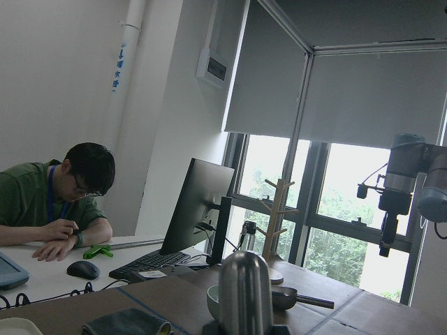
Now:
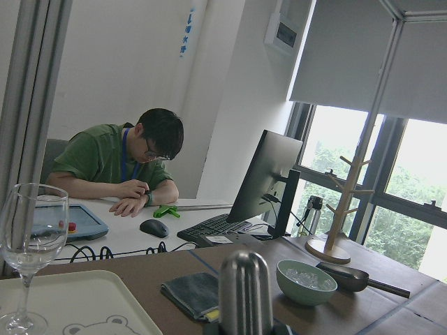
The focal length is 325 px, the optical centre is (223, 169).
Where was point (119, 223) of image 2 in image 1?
[42, 269]
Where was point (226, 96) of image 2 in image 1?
[161, 129]
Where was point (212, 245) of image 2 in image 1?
[145, 280]
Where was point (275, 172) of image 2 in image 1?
[207, 199]
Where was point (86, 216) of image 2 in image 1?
[3, 264]
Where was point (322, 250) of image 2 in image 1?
hidden
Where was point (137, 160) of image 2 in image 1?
[66, 199]
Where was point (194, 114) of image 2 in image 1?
[129, 148]
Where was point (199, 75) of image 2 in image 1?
[132, 109]
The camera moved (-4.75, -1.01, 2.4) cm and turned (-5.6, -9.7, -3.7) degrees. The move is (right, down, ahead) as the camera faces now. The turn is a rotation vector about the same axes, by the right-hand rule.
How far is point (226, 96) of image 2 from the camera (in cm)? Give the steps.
Same point in image 1: (161, 129)
Lens distortion: small
Without the rotation = (161, 129) rotated by (5.6, 9.7, 3.7) degrees = (220, 95)
Parallax in x = 220 - 226 = -6 px, too small to triangulate
Estimated depth: about 251.1 cm
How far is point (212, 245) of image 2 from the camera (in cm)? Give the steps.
Same point in image 1: (145, 280)
Lens distortion: small
Without the rotation = (145, 280) rotated by (5.6, 9.7, 3.7) degrees = (197, 240)
Parallax in x = 197 - 212 = -15 px
Pixels from centre = 197 - 223 = -26 px
Depth = (focal length * move right - pixels from centre * move ahead) / parallax = (325 * (-4.75) - (-26) * 2.4) / (-15) = (-1543.75 - (-62.4)) / (-15) = -1481.35 / (-15) = 98.8 cm
